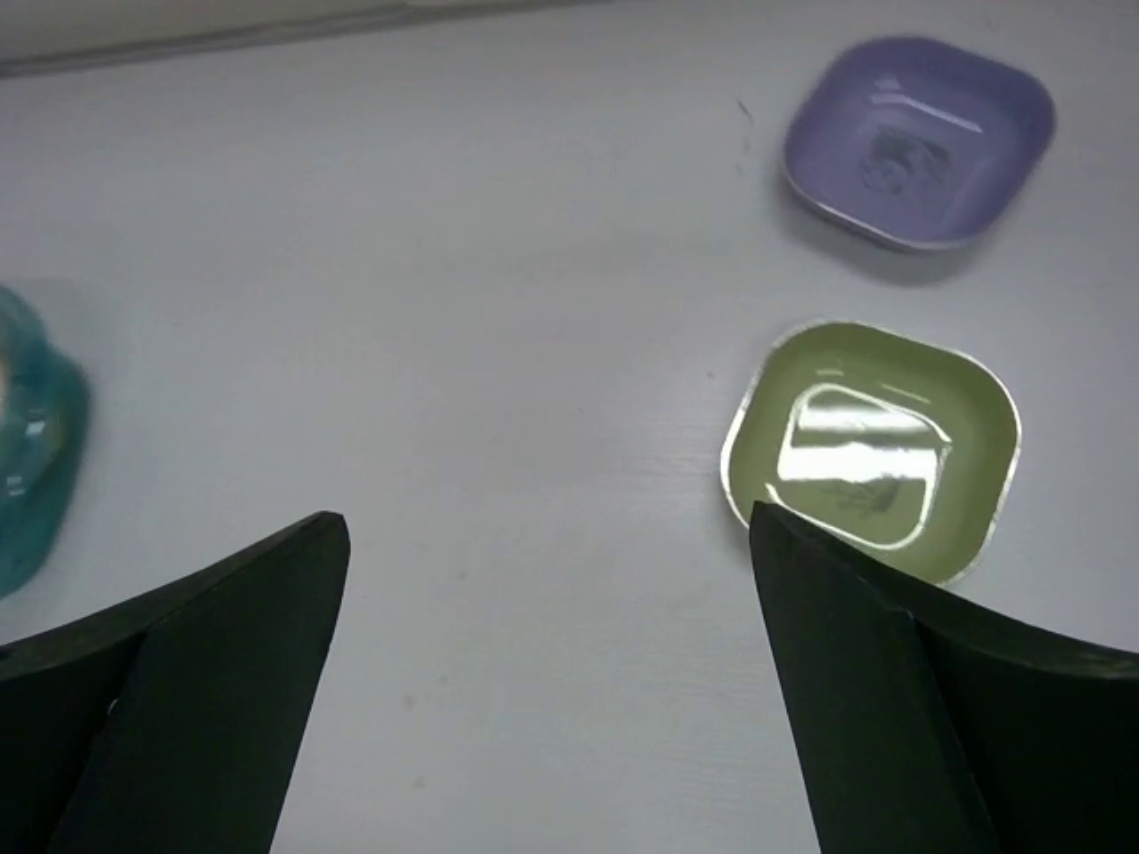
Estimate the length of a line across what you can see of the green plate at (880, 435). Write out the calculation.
True size ≈ 15.0 cm
Edge pixels: (742, 403), (1006, 488)
Size in the image = √((1006 - 742)² + (488 - 403)²) = 277 px
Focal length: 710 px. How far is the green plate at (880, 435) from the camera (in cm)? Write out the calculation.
Distance from the camera = focal length · true size / size in the image = 710 · 15.0 / 277 = 38.4 cm
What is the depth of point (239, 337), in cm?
53.3
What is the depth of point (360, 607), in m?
0.453
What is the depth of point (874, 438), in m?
0.416
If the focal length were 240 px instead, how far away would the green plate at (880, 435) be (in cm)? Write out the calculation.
Distance from the camera = focal length · true size / size in the image = 240 · 15.0 / 277 = 13.0 cm
